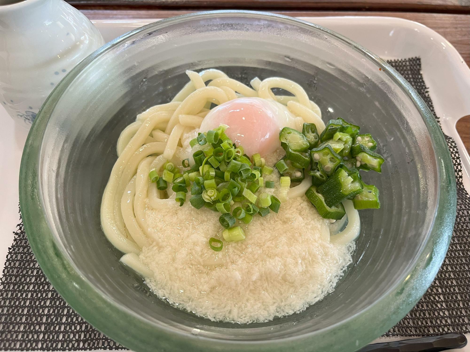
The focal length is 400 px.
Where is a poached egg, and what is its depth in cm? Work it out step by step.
Location: (252, 123)
Edge pixels: (204, 118), (301, 127)
Apparent size = √((301 - 204)² + (127 - 118)²) = 97 px
True size ≈ 4.8 cm
Distance = focal length × true size / apparent size = 400 × 4.8 / 97 = 19.8 cm
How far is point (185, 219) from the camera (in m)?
0.184
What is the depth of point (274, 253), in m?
0.177
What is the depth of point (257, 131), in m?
0.196
